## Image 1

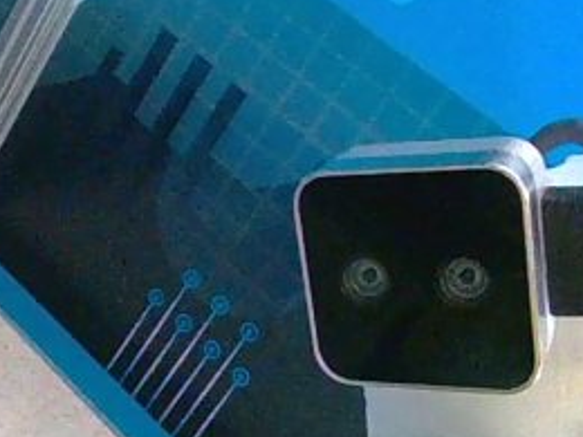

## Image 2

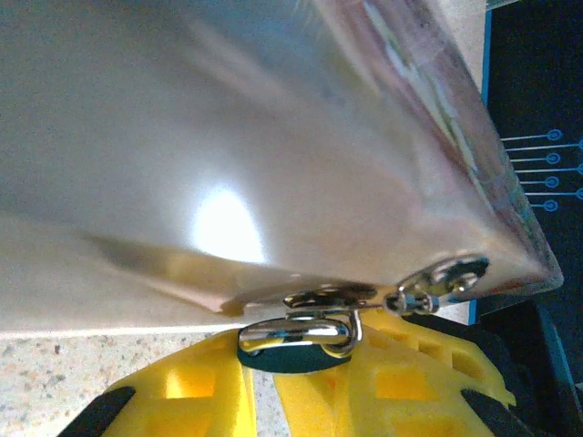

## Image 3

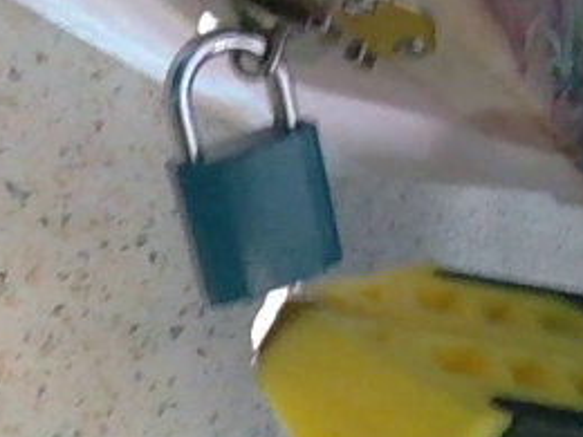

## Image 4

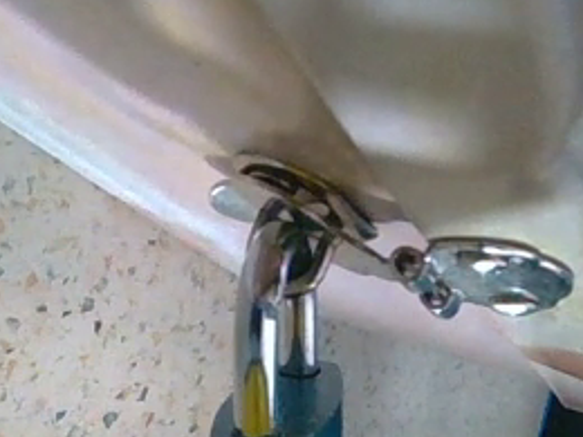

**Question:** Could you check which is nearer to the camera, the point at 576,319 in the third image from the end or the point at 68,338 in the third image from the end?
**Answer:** the point at 68,338 in the third image from the end

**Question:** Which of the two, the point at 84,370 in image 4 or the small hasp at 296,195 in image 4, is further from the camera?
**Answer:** the point at 84,370 in image 4

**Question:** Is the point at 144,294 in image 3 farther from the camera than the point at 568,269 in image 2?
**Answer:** no

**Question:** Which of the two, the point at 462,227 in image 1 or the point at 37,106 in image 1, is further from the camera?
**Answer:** the point at 37,106 in image 1

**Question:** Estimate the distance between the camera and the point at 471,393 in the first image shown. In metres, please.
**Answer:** 0.170 m

